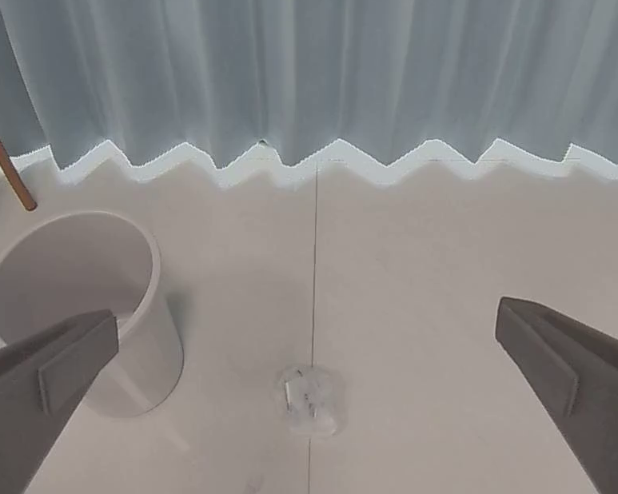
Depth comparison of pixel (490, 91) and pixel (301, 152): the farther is pixel (301, 152).
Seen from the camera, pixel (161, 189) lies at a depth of 33.7 in.
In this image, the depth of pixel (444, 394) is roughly 23.0 in.
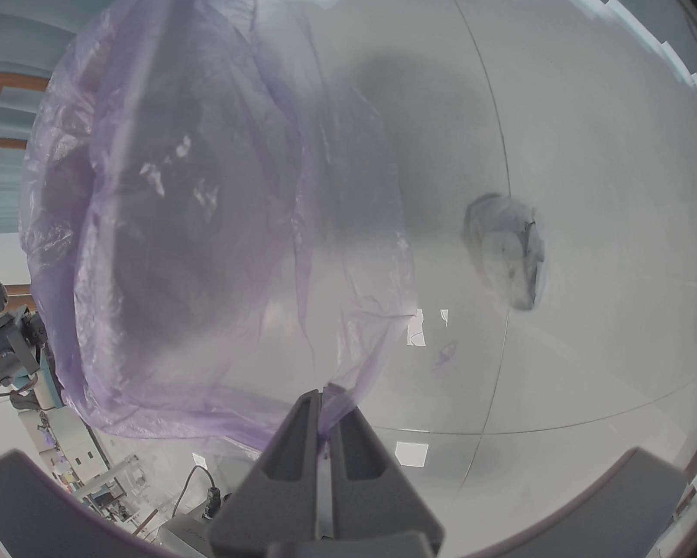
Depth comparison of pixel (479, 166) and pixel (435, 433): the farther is pixel (435, 433).
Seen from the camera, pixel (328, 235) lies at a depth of 9.4 in.
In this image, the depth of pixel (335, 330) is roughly 9.7 in.
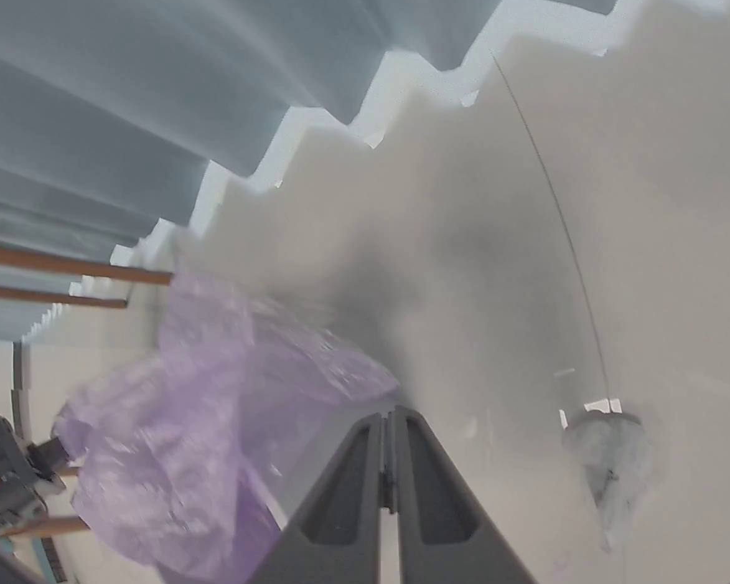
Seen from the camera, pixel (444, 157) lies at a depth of 13.6 in.
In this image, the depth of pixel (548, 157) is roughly 11.2 in.
